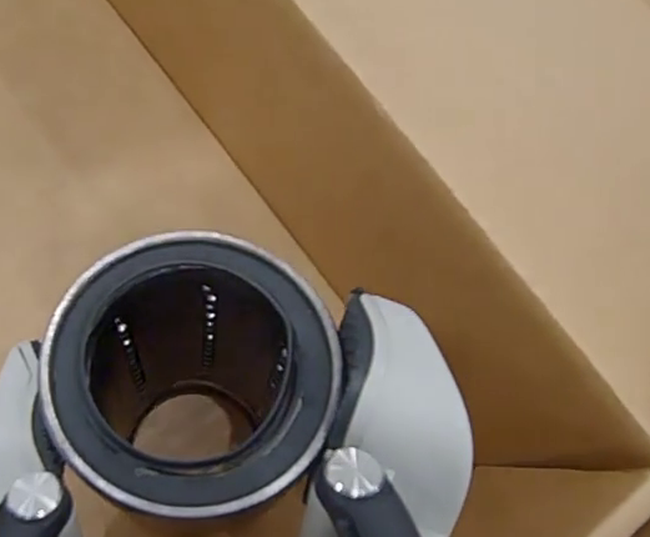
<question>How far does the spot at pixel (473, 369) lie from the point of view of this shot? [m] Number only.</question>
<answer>0.156</answer>
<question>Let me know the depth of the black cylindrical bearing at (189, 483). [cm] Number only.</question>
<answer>9.2</answer>
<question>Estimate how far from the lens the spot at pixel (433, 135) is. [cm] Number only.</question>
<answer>13.9</answer>
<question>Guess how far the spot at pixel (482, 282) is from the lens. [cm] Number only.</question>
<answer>13.9</answer>
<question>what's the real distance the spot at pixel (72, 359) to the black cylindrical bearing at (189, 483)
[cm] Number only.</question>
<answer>3.0</answer>
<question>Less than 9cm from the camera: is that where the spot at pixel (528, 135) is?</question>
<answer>No</answer>
